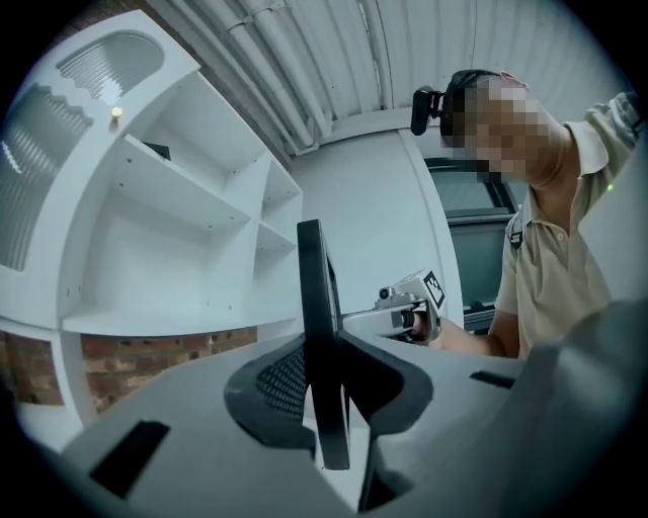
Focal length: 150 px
What's the distance from my viewpoint to the spot at (x=401, y=268)?
(A) 82.6 cm (B) 39.1 cm (C) 174.6 cm
=> A
Along the viewing direction, how far away is the spot at (x=465, y=209)?
(A) 96.5 cm (B) 61.7 cm
=> A
Camera distance of the spot at (x=427, y=137)?
(A) 95.7 cm (B) 203.2 cm (C) 139.4 cm (D) 65.7 cm
=> A
Say the depth of the spot at (x=387, y=206).
(A) 162.4 cm (B) 93.5 cm
=> B
Estimate depth: the spot at (x=344, y=216).
(A) 101.6 cm (B) 483.4 cm (C) 221.6 cm
=> A
